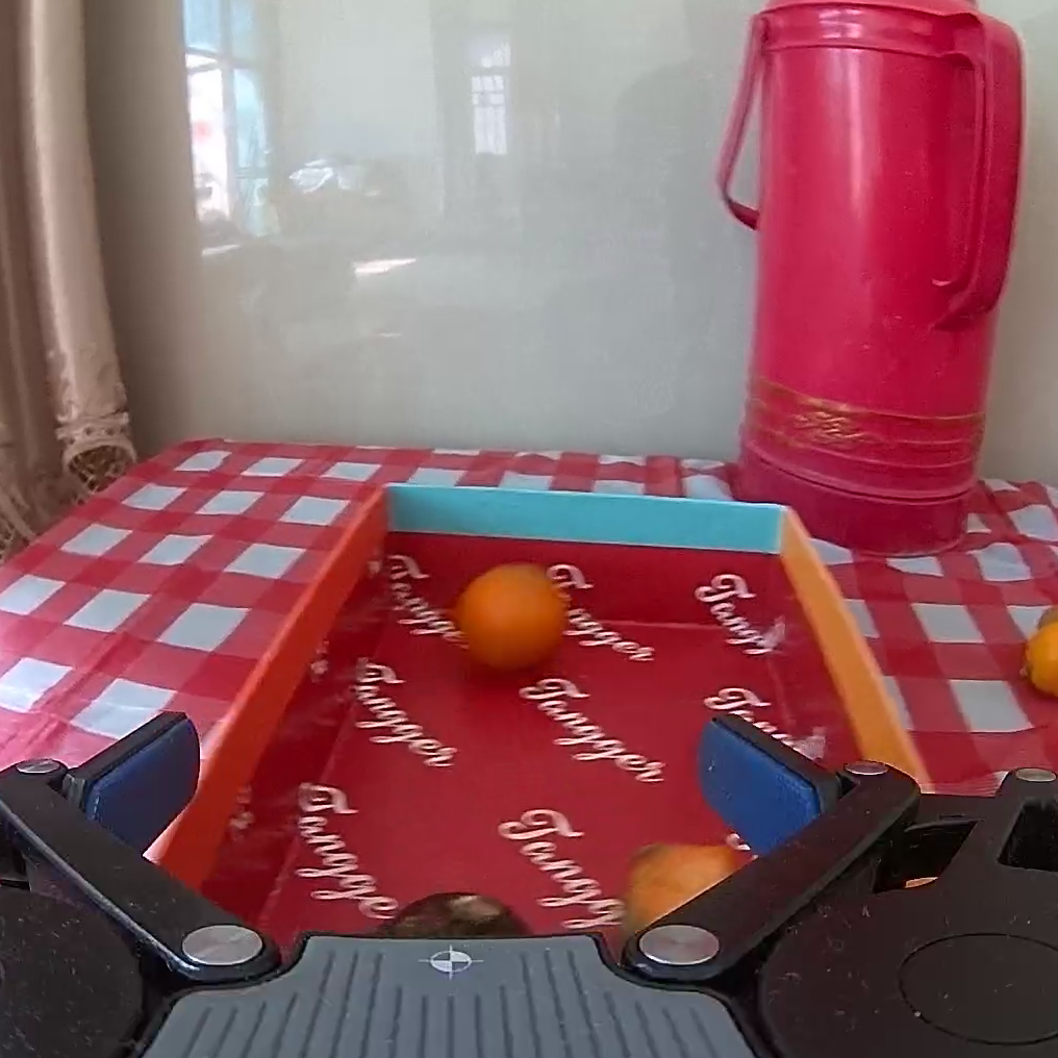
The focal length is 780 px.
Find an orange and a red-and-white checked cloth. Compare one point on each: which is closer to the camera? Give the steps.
Orange: at (512, 614), depth ≈ 28.0 cm
Red-and-white checked cloth: at (148, 605), depth ≈ 35.0 cm
Comparison: 28.0 < 35.0
Closer: orange
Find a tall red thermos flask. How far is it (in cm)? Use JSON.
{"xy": [895, 93], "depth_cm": 28.2}
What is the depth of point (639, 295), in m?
0.507
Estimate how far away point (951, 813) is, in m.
0.080
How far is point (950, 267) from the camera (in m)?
0.306
